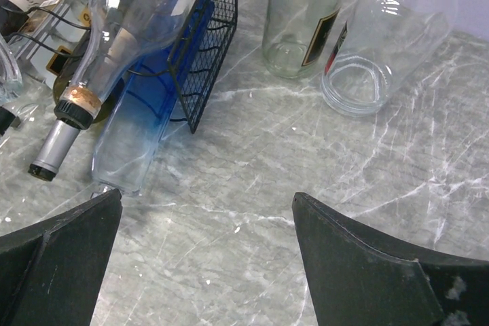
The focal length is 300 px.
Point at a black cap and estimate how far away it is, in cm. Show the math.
Position in the image: (72, 113)
Endpoints: (56, 105), (90, 123)
Span in the image = √((90 − 56)² + (123 − 105)²) = 38 px
Actual span ≈ 2.8 cm
Depth = focal length × actual span / span in the image = 300 × 2.8 / 38 = 22.1 cm
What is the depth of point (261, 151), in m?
0.39
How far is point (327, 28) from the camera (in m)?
0.33
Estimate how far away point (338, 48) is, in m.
0.33
